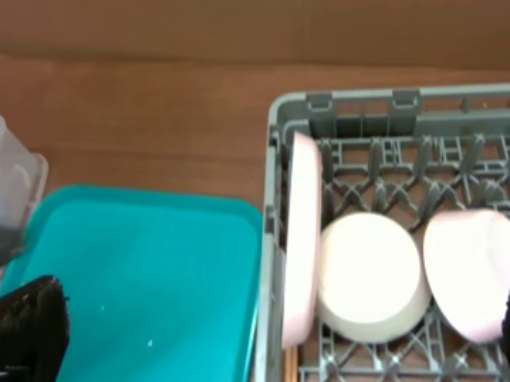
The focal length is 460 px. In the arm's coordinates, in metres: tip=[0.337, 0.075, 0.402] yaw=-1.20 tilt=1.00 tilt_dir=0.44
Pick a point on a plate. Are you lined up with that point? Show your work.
Plate: at (303, 235)
Spot straight below the gripper: below the image
Offset right in the image ~ -0.012 m
Offset up in the image ~ 0.095 m
Image right, in the arm's axes = (cos(yaw), sin(yaw)) = (cos(-1.20), sin(-1.20)) = (0.362, -0.932)
Image up, in the arm's axes = (-sin(yaw), cos(yaw)) = (0.932, 0.362)
Move = offset right * image right + offset up * image up = -0.012 * (0.362, -0.932) + 0.095 * (0.932, 0.362) = (0.084, 0.046) m
New position = tip + move = (0.337, 0.075) + (0.084, 0.046) = (0.421, 0.121) m
Distance to move = sqrt(0.084**2 + 0.046**2) = 0.096 m
Lined up (within 0.02 m)? 0.096 >= 0.02, so no
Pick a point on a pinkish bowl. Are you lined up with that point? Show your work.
Pinkish bowl: at (480, 271)
Spot straight below the gripper: below the image
Offset right in the image ~ 0.131 m
Offset up in the image ~ 0.089 m
Image right, in the arm's axes = (cos(yaw), sin(yaw)) = (cos(-1.20), sin(-1.20)) = (0.362, -0.932)
Image up, in the arm's axes = (-sin(yaw), cos(yaw)) = (0.932, 0.362)
Move = offset right * image right + offset up * image up = 0.131 * (0.362, -0.932) + 0.089 * (0.932, 0.362) = (0.130, -0.090) m
New position = tip + move = (0.337, 0.075) + (0.130, -0.090) = (0.467, -0.015) m
Distance to move = sqrt(0.130**2 + (-0.090)**2) = 0.158 m
Lined up (within 0.02 m)? 0.158 >= 0.02, so no
